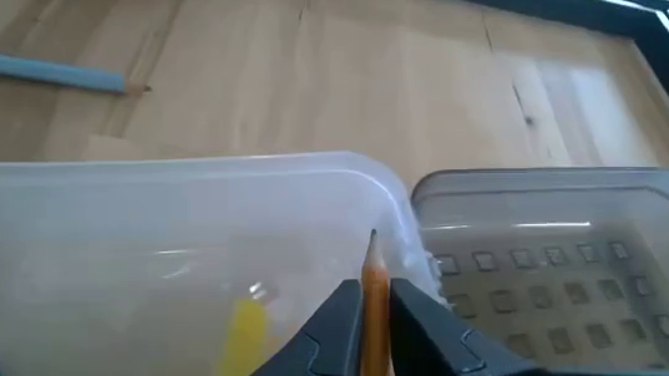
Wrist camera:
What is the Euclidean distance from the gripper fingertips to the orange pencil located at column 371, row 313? 15mm.
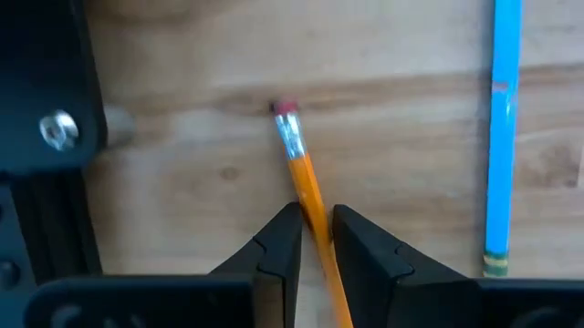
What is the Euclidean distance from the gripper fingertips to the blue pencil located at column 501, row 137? 67mm.
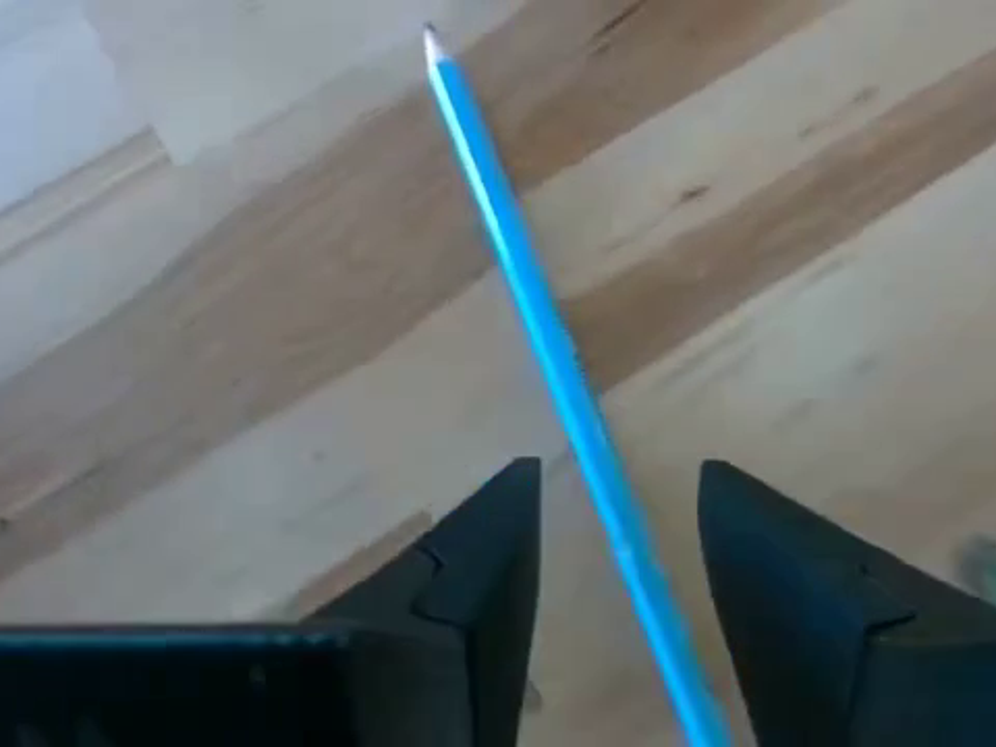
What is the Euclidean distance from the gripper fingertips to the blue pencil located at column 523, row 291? 50mm.
